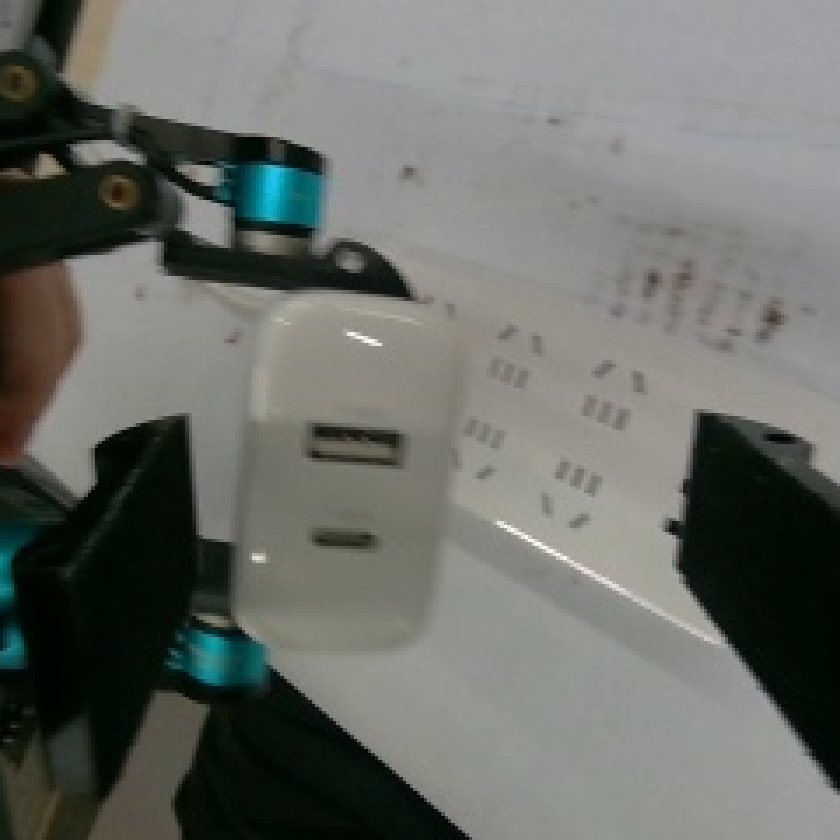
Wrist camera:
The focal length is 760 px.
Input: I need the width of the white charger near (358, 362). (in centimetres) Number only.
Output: 3.3
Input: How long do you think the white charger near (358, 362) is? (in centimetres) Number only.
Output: 5.6
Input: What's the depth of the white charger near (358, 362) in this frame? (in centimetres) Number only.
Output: 11.4
